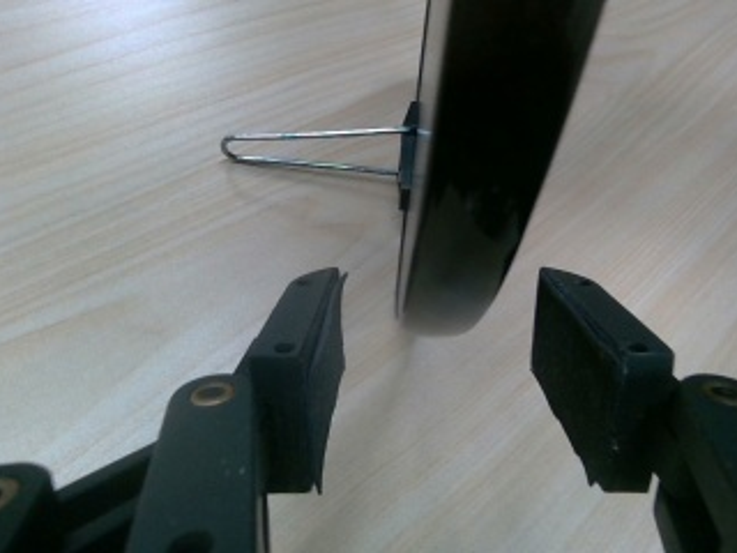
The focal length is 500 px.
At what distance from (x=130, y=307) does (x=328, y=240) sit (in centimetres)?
7.1

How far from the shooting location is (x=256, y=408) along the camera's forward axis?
72 millimetres

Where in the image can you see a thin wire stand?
(307, 155)

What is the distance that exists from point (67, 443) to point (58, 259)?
0.060 metres

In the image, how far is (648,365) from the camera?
2.67 inches

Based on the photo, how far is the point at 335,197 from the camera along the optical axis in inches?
7.92

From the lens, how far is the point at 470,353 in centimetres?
18.2

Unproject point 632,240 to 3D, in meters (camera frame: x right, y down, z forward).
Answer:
(0.121, -0.016, 0.224)

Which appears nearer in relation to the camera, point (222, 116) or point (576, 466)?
point (576, 466)

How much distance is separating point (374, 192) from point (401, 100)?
57mm

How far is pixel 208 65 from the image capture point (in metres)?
0.219

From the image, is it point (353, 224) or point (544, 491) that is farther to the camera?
point (353, 224)

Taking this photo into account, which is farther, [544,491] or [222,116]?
[222,116]

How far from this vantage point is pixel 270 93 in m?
0.219

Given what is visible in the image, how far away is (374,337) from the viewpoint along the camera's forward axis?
0.582 ft

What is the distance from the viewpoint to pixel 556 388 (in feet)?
0.303

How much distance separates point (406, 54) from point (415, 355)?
0.516ft

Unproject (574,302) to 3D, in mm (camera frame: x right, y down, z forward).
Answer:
(36, 5, 86)
